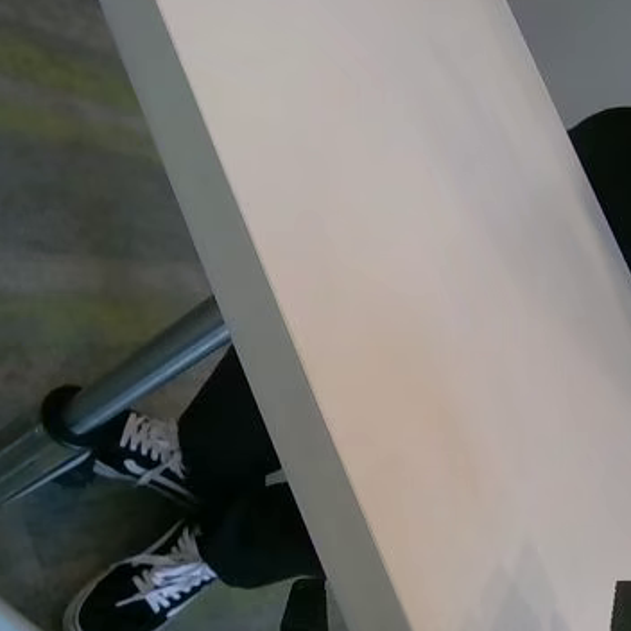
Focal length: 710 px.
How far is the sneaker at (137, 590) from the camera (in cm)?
94.7
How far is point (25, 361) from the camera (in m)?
0.958
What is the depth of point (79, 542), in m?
0.927
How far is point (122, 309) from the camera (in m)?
1.119
